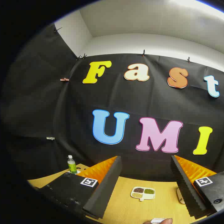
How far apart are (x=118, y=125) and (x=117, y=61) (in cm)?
74.4

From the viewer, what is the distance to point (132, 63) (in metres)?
0.913

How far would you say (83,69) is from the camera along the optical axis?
3.631ft

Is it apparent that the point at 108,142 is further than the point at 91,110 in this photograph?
No

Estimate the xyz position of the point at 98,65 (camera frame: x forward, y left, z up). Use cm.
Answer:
(103.4, 19.0, 57.6)

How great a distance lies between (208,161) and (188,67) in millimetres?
1111

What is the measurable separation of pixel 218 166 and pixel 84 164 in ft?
4.580

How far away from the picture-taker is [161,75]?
0.795 meters

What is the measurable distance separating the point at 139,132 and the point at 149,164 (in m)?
0.334

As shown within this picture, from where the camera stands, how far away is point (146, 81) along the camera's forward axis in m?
0.828

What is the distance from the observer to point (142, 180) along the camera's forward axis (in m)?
0.646

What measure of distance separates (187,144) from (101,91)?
932 millimetres

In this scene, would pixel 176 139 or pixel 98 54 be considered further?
pixel 98 54

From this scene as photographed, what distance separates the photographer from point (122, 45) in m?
1.049

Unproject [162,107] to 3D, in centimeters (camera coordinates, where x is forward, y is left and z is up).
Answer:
(74.6, -40.1, 5.1)

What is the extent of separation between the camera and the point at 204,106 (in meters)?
0.610

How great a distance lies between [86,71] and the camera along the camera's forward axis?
3.542ft

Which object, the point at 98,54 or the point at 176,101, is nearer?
the point at 176,101

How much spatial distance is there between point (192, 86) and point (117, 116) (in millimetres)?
745

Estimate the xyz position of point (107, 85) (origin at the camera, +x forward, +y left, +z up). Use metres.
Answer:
(0.942, 0.052, 0.283)

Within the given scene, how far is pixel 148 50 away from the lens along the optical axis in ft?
3.032
